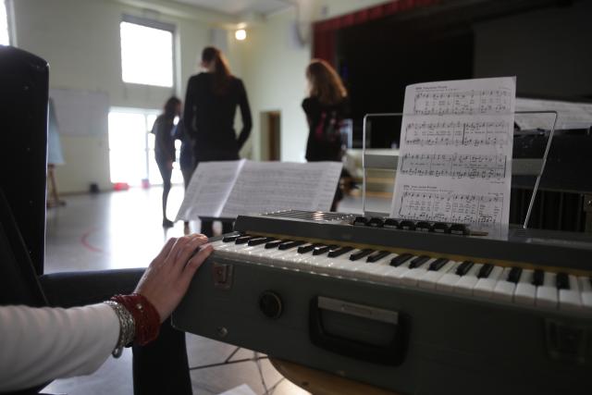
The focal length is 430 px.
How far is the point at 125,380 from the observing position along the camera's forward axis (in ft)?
5.54

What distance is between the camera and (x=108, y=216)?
18.7 ft

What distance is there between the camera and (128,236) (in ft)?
14.2

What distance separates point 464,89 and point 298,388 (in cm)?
123

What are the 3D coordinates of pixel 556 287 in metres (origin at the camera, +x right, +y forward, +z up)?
(0.31, 0.52, -0.11)

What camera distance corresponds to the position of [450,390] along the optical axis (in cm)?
52

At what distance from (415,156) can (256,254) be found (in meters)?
0.40

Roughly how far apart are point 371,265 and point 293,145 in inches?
379

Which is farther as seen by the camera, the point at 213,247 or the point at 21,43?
the point at 21,43

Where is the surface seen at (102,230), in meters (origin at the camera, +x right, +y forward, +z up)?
(-2.11, 4.66, -0.36)

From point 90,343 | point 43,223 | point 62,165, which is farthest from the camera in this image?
point 62,165

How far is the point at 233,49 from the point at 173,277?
1117cm

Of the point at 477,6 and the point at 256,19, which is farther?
the point at 256,19

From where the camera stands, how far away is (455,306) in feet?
1.68

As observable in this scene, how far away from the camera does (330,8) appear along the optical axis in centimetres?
907

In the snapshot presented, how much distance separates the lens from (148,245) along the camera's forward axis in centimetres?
391

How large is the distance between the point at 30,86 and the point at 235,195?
75 centimetres

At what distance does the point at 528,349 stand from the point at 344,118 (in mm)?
2632

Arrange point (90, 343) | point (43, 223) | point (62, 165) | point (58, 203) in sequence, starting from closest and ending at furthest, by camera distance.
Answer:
point (90, 343) → point (43, 223) → point (58, 203) → point (62, 165)

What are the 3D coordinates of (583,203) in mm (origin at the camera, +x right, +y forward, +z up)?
(702, 1049, -14)

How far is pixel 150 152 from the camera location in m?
9.95

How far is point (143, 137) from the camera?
996 centimetres
